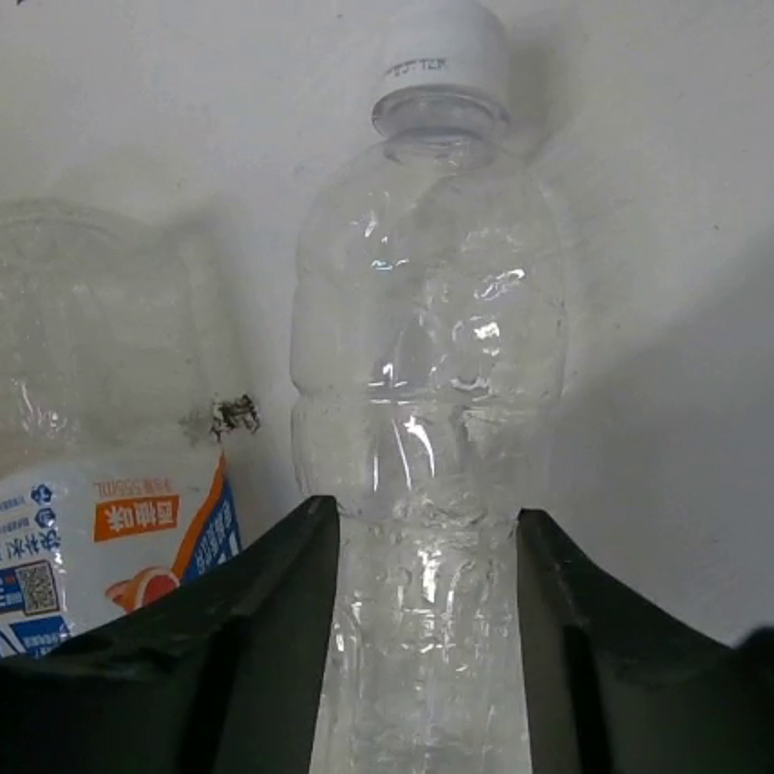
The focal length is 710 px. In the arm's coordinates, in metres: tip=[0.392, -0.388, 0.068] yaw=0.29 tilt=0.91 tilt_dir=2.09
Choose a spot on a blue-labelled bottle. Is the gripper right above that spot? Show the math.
Blue-labelled bottle: pixel (67, 489)
Where the gripper would land: (475, 504)
Error right in the picture: about -0.085 m
Error up in the picture: about 0.005 m
Picture right, in the arm's axes = (cos(yaw), sin(yaw)) = (cos(0.29), sin(0.29)) = (0.958, 0.286)
Picture up, in the arm's axes = (-sin(yaw), cos(yaw)) = (-0.286, 0.958)
Move = error right * picture right + error up * picture up = -0.085 * (0.958, 0.286) + 0.005 * (-0.286, 0.958) = (-0.083, -0.020) m
Goal = tip + move = (0.392, -0.388) + (-0.083, -0.020) = (0.309, -0.408) m
Length of the move = sqrt((-0.083)^2 + (-0.020)^2) = 0.085 m
Lined up (within 0.02 m)? 0.085 >= 0.02, so no
